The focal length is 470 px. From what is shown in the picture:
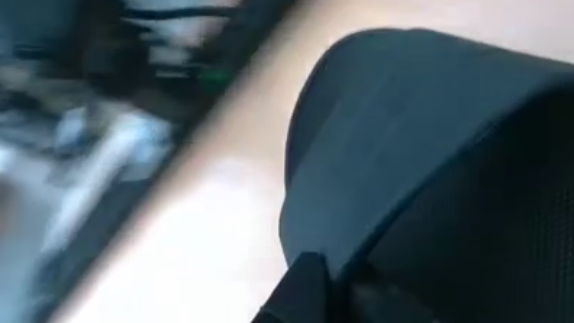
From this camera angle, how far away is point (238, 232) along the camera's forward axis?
29.3 centimetres

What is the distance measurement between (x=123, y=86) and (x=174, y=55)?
5.2 cm

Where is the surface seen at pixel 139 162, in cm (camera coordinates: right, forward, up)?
(-14.1, 45.4, -0.2)

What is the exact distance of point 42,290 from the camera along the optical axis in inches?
21.88

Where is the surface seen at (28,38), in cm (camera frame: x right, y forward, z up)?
(-17.2, 32.2, 8.2)

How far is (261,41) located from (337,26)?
0.091m

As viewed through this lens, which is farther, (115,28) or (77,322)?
(77,322)

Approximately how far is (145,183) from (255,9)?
184 mm

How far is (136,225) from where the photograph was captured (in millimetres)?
440

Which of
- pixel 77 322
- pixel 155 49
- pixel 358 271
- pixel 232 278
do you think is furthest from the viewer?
pixel 77 322

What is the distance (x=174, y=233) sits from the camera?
36.7 cm

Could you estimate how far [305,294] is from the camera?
0.265 feet

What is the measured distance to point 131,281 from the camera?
40.2cm

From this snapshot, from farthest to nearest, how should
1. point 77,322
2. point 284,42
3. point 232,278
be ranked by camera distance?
point 77,322 > point 284,42 > point 232,278

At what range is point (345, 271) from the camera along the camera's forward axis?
0.301 ft

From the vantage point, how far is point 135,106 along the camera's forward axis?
1.268 feet

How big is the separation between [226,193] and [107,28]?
16.1cm

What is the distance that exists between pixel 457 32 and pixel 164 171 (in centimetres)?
28.6

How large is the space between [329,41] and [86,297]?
37.2 cm

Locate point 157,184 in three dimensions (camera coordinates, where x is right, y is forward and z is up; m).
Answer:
(-0.117, 0.426, -0.022)

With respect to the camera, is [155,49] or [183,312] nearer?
[183,312]

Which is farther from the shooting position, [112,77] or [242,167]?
[112,77]

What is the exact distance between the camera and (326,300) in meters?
0.081
